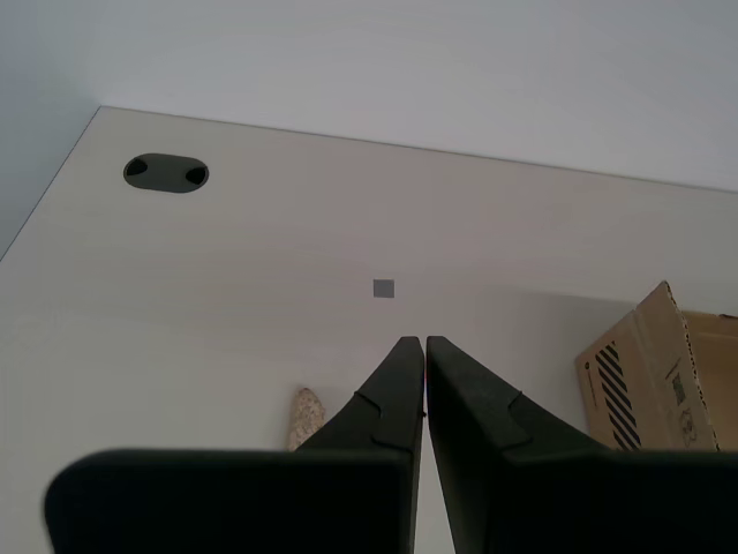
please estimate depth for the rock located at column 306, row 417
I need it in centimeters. 40.2 cm
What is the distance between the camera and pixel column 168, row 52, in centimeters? 52.4 cm
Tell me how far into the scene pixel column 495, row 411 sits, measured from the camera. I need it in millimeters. 68 mm
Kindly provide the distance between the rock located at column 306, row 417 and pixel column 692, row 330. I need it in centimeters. 37.0 cm
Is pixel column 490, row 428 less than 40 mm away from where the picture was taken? No
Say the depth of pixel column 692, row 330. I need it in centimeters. 42.8 cm
